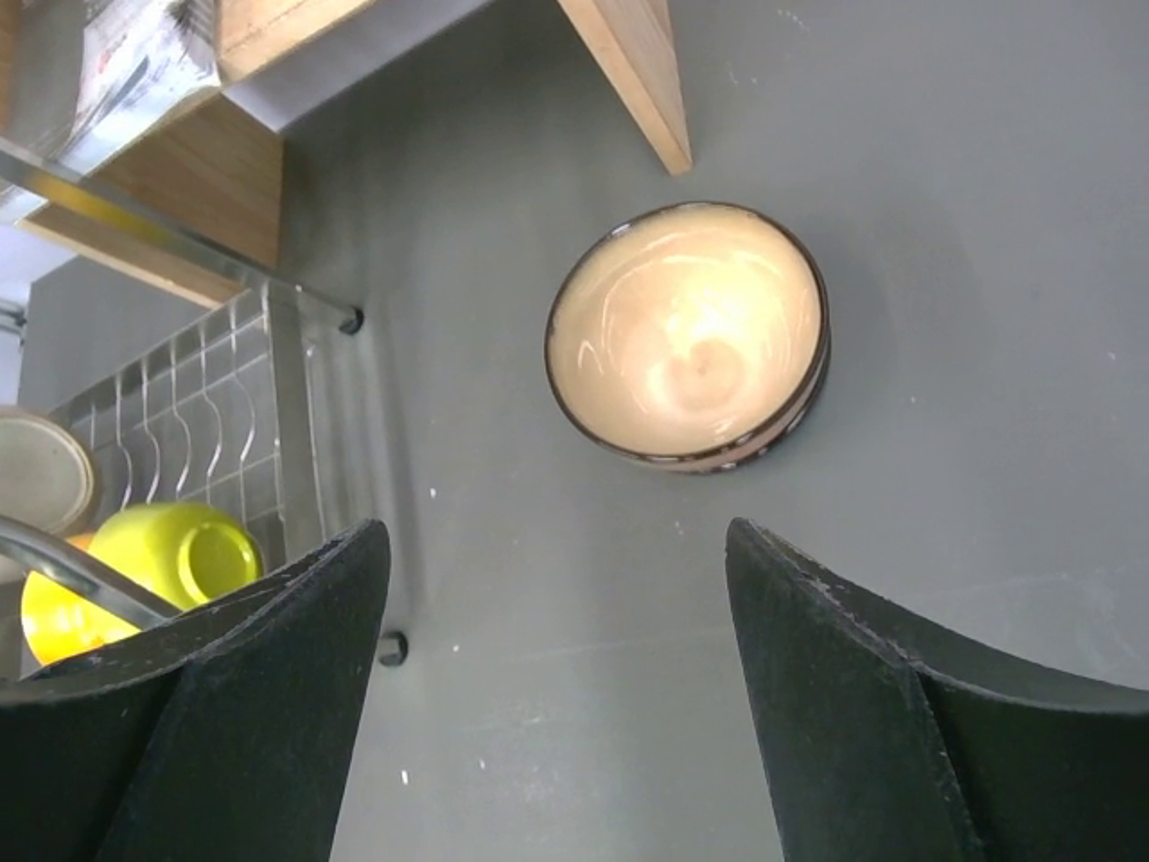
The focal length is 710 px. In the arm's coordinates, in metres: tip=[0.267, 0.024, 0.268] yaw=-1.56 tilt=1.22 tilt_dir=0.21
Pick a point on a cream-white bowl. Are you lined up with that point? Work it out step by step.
Cream-white bowl: at (688, 327)
Spot straight below the gripper: (794, 605)
Gap right in the picture ≈ -0.030 m
Gap up in the picture ≈ 0.139 m
Picture right, in the arm's axes = (cos(yaw), sin(yaw)) = (cos(-1.56), sin(-1.56)) = (0.011, -1.000)
Picture up, in the arm's axes = (-sin(yaw), cos(yaw)) = (1.000, 0.011)
Move = gap right × picture right + gap up × picture up = -0.030 × (0.011, -1.000) + 0.139 × (1.000, 0.011) = (0.139, 0.032) m
Goal = tip + move = (0.267, 0.024) + (0.139, 0.032) = (0.406, 0.056) m
Distance to move = √(0.139² + 0.032²) = 0.143 m
Lined up (within 0.02 m)? 0.143 ≥ 0.02, so no
